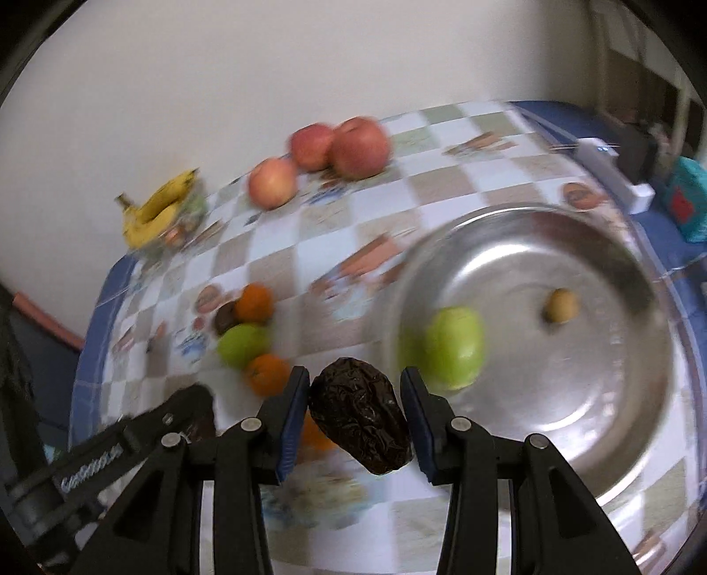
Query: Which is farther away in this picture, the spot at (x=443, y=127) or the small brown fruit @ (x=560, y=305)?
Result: spot at (x=443, y=127)
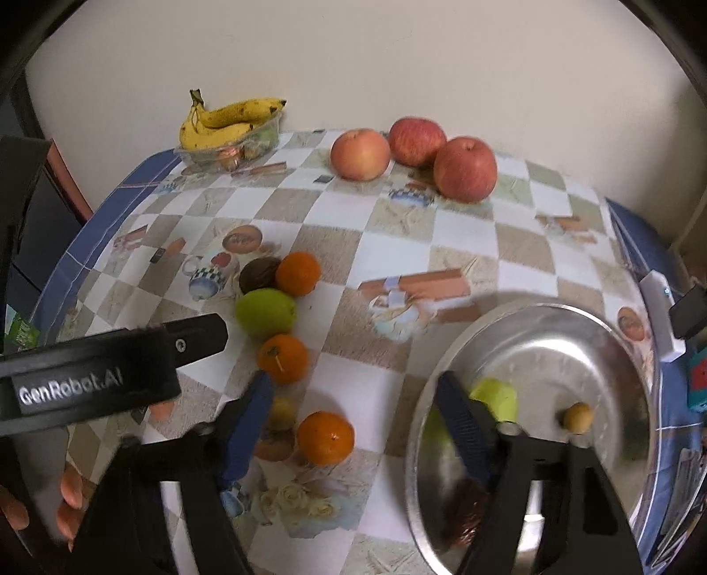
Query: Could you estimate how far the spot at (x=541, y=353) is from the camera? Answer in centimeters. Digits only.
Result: 18.2
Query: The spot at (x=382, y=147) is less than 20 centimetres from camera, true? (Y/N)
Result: N.
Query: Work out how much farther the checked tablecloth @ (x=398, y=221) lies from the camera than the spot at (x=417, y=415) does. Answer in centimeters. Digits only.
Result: 11.5
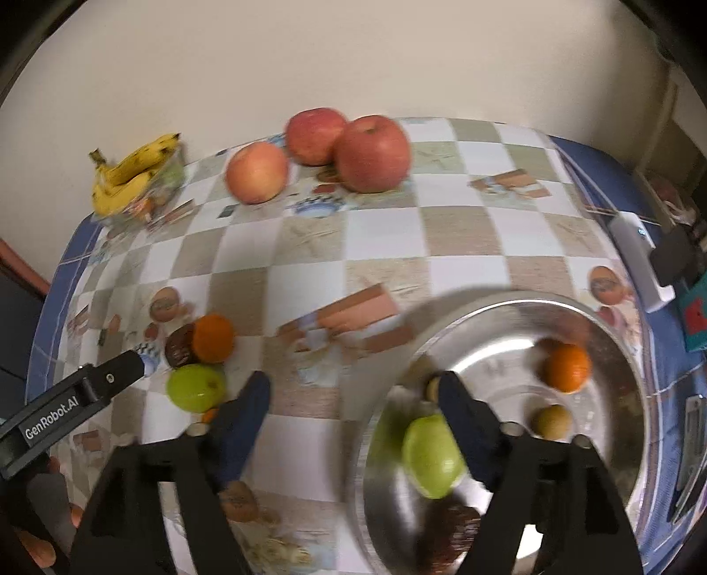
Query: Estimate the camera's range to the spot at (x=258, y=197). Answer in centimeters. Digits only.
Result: 26.0
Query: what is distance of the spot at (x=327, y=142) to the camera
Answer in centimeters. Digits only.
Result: 25.8
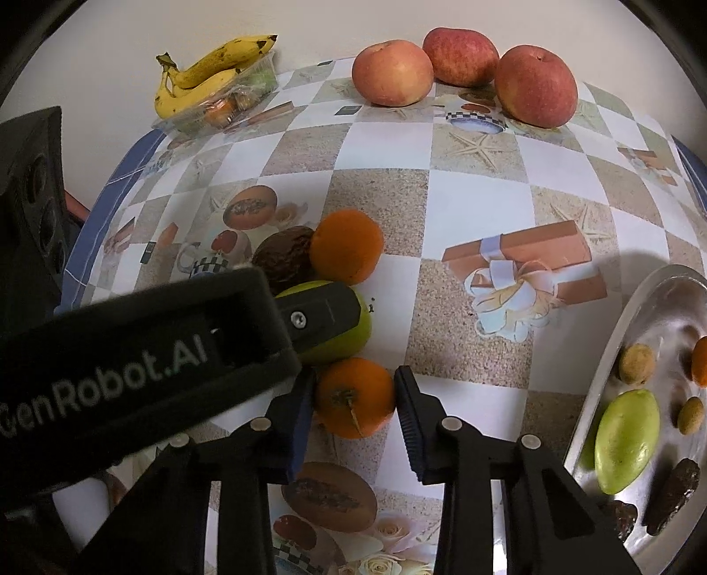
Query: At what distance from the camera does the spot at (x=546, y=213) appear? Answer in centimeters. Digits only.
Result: 12.5
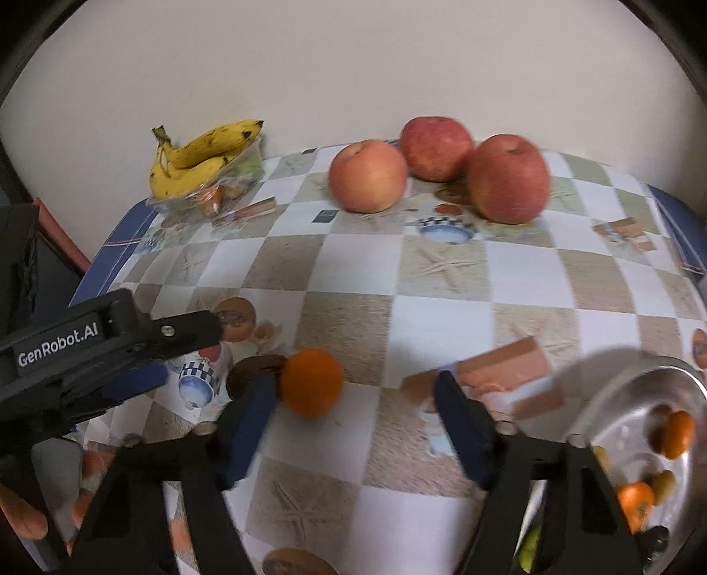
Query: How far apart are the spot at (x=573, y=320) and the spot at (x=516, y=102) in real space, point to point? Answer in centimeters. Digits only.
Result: 27.1
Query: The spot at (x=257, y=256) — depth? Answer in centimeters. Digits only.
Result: 24.1
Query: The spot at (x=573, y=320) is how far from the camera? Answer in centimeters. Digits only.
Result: 13.7
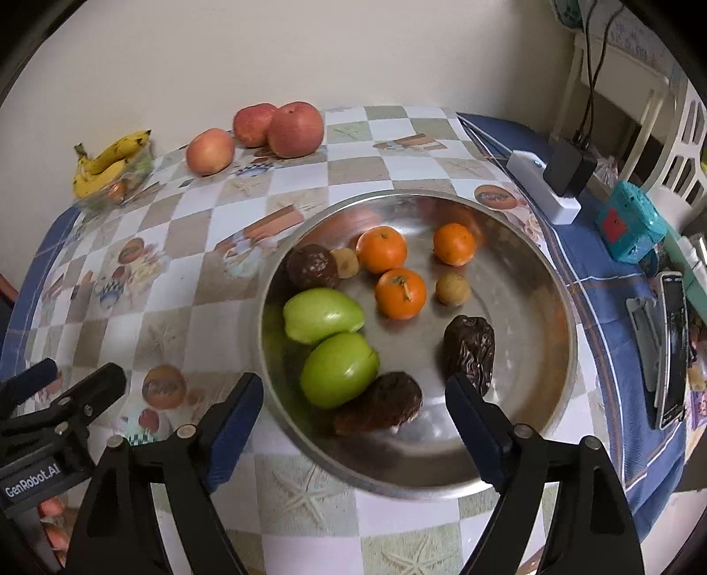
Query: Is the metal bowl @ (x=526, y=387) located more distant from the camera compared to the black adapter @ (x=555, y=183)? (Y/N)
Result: N.
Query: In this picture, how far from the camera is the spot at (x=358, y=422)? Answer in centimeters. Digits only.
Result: 14.6
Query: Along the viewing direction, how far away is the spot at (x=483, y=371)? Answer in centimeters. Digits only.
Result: 15.5
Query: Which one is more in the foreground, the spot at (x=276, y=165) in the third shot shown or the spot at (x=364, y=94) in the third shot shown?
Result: spot at (x=276, y=165) in the third shot shown
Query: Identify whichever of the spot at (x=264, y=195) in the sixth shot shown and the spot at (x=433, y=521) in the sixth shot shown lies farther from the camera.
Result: spot at (x=264, y=195) in the sixth shot shown
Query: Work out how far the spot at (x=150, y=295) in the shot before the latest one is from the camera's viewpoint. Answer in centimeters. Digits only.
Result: 26.3
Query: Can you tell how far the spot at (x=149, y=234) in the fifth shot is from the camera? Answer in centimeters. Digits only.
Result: 36.3
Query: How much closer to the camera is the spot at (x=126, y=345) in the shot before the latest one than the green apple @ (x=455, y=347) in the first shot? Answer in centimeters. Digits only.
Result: 8.9
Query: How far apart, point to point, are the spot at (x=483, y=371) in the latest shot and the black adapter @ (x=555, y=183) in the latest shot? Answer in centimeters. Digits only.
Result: 24.5
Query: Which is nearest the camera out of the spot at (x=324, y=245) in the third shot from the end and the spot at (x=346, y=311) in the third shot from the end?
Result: spot at (x=346, y=311) in the third shot from the end
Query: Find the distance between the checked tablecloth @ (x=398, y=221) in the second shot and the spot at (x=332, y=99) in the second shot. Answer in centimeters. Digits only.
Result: 28.4
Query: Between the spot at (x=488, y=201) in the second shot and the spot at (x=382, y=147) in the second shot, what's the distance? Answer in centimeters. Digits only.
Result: 14.2
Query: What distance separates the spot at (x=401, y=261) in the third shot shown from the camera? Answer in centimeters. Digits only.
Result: 20.9
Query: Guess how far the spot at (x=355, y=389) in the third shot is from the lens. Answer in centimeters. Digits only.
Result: 18.1
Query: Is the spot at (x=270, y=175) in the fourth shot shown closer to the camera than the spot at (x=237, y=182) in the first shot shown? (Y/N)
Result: Y.
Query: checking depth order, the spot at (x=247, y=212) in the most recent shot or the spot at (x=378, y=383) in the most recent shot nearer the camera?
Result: spot at (x=378, y=383) in the most recent shot
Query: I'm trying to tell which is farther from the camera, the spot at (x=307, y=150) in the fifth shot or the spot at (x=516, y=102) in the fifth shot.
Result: spot at (x=307, y=150) in the fifth shot
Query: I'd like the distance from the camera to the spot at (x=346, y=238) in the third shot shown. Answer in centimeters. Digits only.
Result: 22.9
